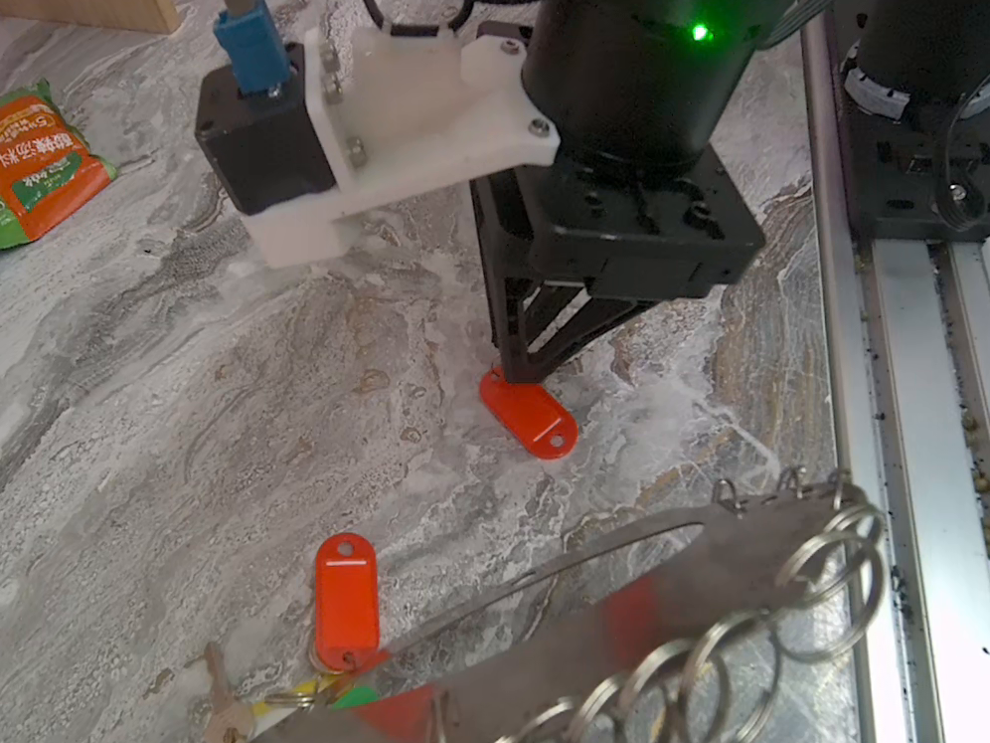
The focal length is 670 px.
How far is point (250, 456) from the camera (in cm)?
28.6
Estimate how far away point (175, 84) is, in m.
0.466
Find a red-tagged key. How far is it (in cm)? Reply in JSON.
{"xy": [545, 427], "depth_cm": 26.7}
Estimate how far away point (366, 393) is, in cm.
29.6
